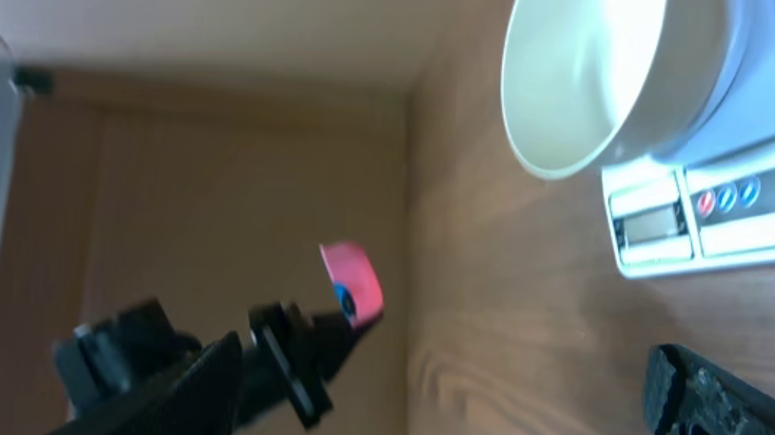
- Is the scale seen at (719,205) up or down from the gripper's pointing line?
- Down
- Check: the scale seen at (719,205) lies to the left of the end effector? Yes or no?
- No
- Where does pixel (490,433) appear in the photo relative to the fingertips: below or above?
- Below
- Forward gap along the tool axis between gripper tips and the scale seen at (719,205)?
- Around 17.2 cm
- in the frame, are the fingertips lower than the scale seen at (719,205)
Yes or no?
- Yes
